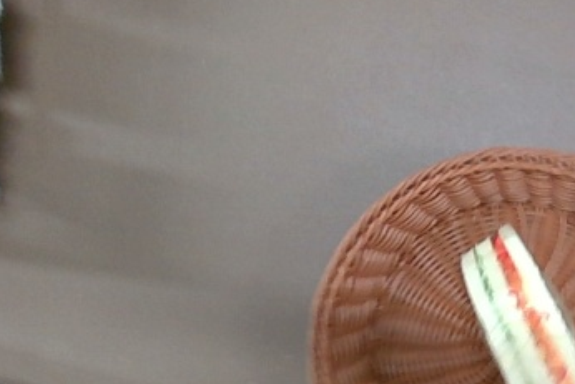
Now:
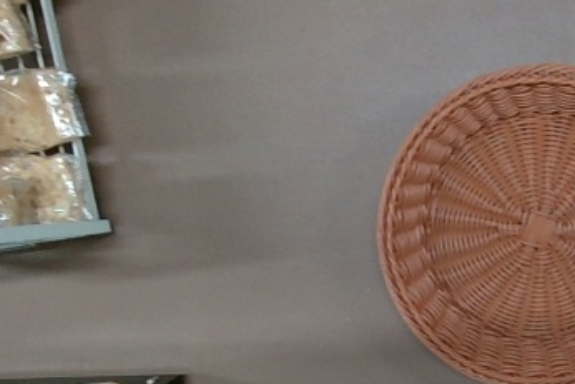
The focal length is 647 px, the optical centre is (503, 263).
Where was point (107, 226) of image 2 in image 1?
out of view
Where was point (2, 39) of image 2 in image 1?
out of view
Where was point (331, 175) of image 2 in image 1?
[286, 207]
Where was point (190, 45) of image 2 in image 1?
[163, 6]
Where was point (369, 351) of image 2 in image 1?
out of view
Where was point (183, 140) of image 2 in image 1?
[120, 114]
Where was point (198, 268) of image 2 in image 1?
[90, 271]
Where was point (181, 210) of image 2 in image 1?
[92, 196]
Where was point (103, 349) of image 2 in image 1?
out of view
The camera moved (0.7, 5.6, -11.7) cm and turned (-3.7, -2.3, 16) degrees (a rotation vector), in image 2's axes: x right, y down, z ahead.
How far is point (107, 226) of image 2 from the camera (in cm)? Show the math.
Same point in image 1: out of view, so can't triangulate
Depth by eye ~ 62.1 cm
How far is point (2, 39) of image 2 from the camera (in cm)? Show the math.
Same point in image 1: out of view, so can't triangulate
Depth by eye ~ 57.3 cm
